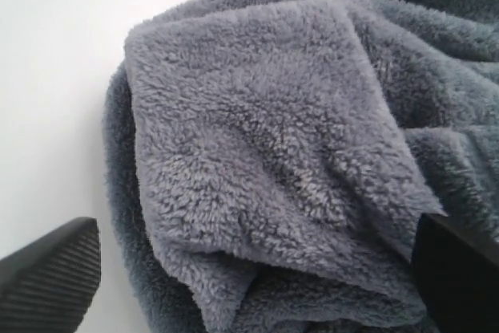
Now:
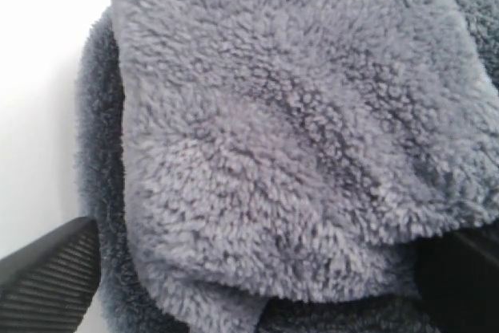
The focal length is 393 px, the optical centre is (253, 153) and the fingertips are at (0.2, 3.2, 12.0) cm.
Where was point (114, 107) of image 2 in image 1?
[131, 137]
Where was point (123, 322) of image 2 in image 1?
[150, 297]
